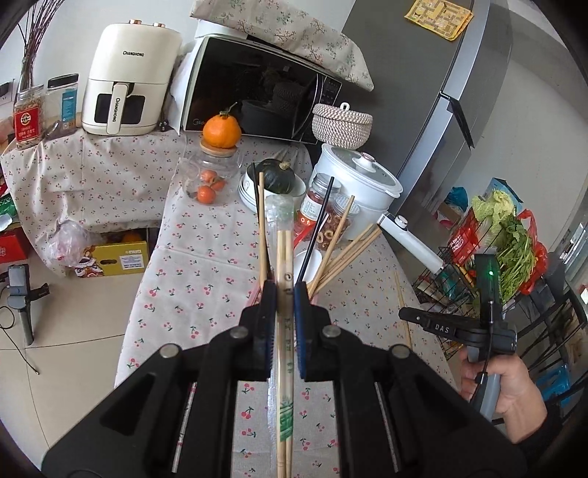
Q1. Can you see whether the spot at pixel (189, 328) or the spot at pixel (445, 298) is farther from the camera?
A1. The spot at pixel (445, 298)

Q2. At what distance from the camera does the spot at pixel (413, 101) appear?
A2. 58.3cm

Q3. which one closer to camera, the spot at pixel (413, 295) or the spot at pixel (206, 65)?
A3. The spot at pixel (206, 65)

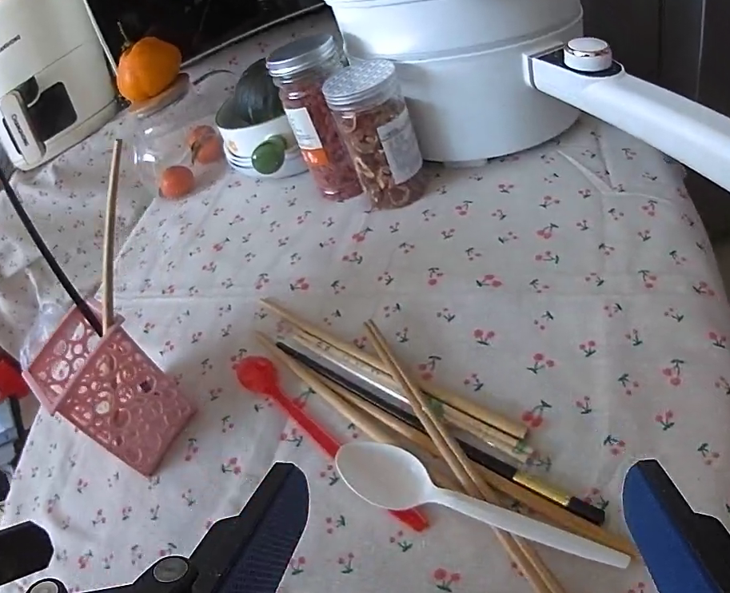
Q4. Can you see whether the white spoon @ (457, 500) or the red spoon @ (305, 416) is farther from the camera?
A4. The red spoon

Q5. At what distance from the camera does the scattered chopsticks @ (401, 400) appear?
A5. 29.4cm

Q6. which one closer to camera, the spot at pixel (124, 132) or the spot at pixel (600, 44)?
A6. The spot at pixel (600, 44)

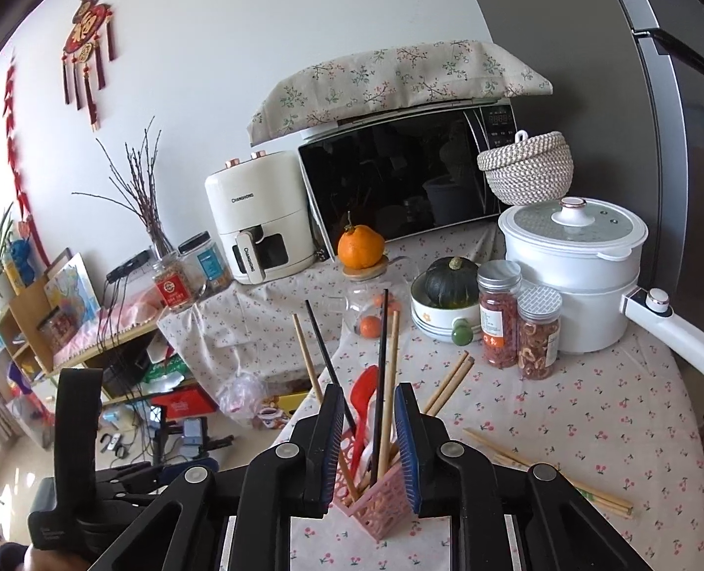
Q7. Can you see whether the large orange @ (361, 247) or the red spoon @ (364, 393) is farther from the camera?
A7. The large orange

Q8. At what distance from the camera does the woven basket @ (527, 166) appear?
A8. 37.8cm

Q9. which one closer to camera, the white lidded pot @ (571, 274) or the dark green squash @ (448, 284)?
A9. The white lidded pot

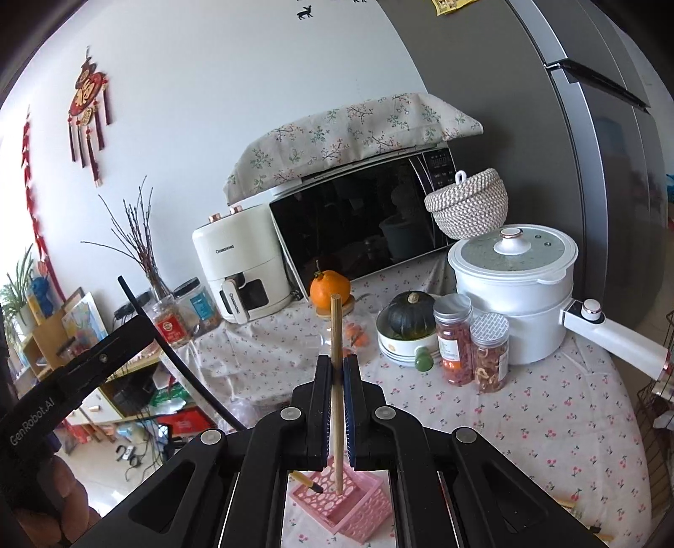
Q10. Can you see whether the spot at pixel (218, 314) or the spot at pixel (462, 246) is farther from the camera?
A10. The spot at pixel (218, 314)

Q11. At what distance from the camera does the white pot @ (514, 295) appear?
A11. 29.5cm

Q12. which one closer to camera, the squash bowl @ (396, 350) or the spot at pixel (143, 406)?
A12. The squash bowl @ (396, 350)

